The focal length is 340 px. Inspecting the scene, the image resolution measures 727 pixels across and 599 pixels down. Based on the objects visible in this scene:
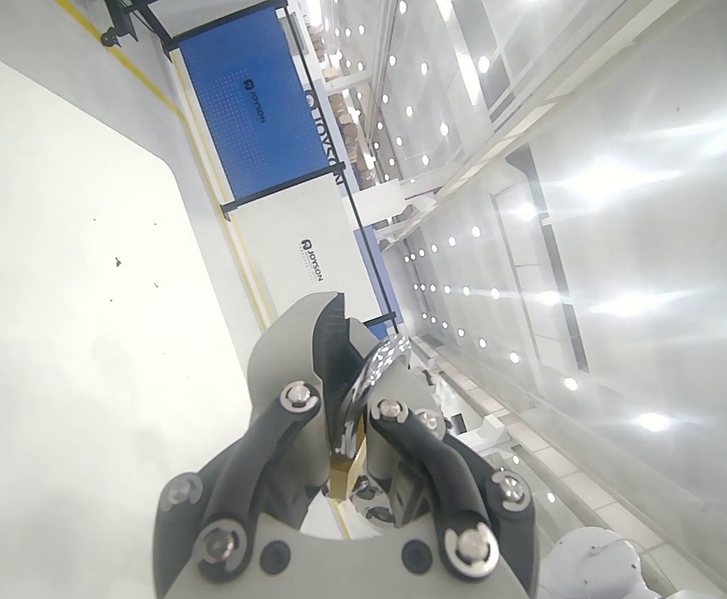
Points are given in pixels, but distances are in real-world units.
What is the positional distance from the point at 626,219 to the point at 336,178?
364.3cm

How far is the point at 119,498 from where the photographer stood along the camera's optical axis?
273mm

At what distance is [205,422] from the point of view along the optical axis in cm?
46.4

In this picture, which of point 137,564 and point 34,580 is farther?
point 137,564

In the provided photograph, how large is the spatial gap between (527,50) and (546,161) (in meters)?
1.593

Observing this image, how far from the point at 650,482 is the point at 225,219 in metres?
6.575

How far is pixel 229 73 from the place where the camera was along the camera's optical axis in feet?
9.888

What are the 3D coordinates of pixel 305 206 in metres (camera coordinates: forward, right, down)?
(3.145, -0.537, -0.853)

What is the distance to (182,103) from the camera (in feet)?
9.859

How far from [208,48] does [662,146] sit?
15.456ft

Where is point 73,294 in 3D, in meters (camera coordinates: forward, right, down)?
(0.307, -0.280, -0.005)

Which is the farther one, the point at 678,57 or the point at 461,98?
the point at 461,98

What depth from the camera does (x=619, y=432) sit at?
4848 millimetres

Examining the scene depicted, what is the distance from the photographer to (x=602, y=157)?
4.336 m

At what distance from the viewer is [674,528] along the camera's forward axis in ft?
13.805

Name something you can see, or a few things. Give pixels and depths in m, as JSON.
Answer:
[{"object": "blue panel", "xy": [256, 110], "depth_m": 3.054}]

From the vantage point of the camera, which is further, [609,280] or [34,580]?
[609,280]

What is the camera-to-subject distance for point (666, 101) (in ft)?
11.628
